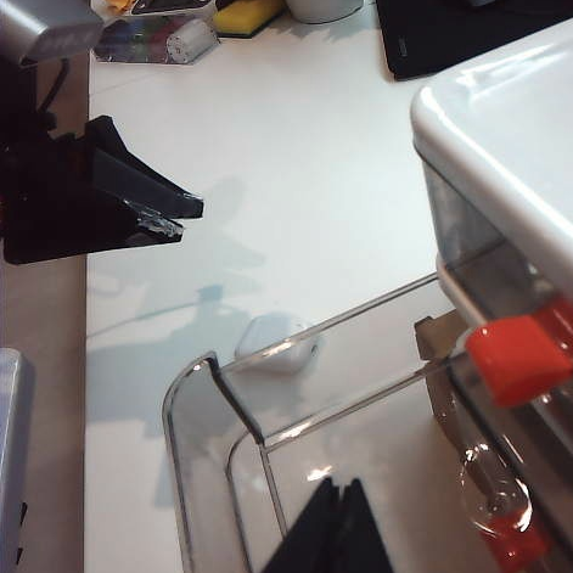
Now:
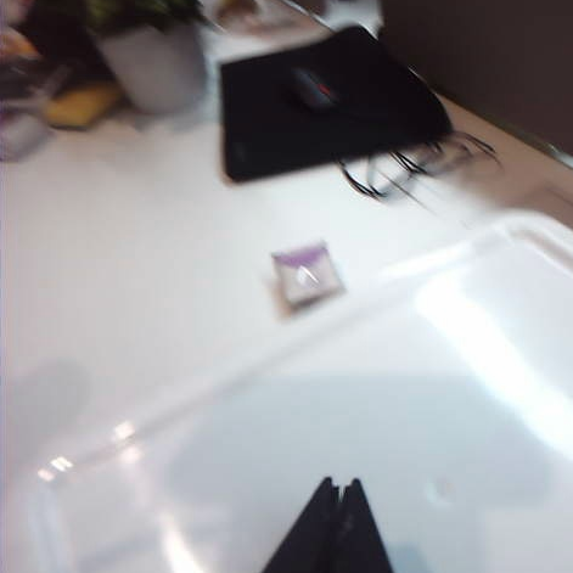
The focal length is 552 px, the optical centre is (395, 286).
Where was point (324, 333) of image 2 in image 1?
hidden
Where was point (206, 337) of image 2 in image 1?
[378, 207]
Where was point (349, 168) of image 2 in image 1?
hidden
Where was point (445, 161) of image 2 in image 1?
out of view
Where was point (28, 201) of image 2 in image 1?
[204, 95]
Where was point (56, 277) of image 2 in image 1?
[236, 156]
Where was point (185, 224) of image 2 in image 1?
[350, 114]
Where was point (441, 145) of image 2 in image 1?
out of view
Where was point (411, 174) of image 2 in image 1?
out of view
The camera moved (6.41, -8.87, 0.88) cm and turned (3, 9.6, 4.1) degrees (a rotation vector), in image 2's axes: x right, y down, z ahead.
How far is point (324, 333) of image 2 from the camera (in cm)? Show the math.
Same point in image 1: hidden, so can't triangulate
Depth by eye ≈ 48.1 cm
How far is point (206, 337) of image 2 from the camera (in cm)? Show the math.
Same point in image 1: (378, 207)
Lens distortion: small
Without the rotation = (378, 207) rotated by (-3, -9.6, -4.1) degrees = (280, 240)
Shift in y = 240 - 337 = -97 px
Pixels from centre = 240 - 286 = -46 px
Depth = (focal length · move down - pixels from centre · move ahead) / shift = (552 · (-8.87) - (-46) · 0.88) / (-97) = (-4896.24 - (-40.48)) / (-97) = -4855.76 / (-97) = 50.1 cm
